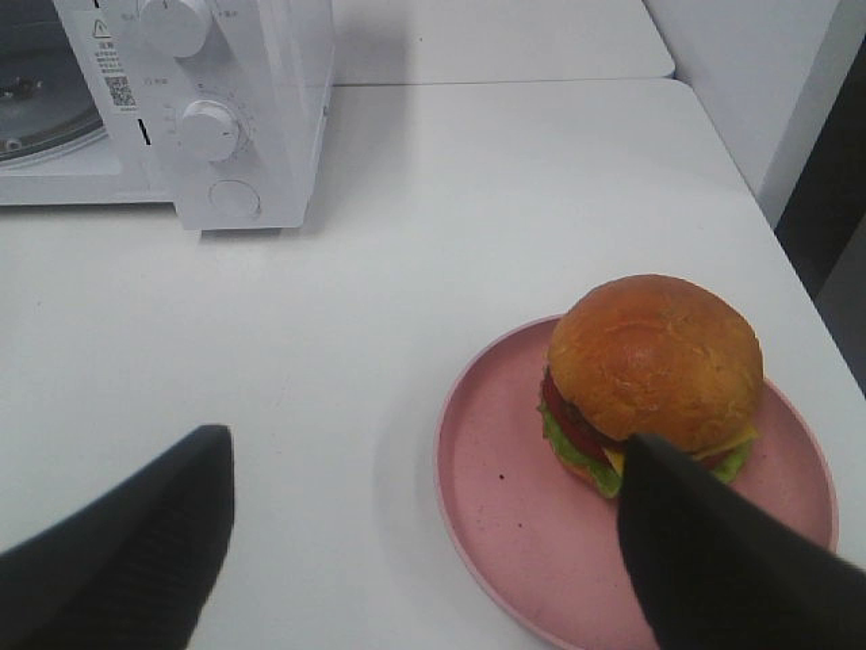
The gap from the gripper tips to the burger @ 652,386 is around 22.8 cm.
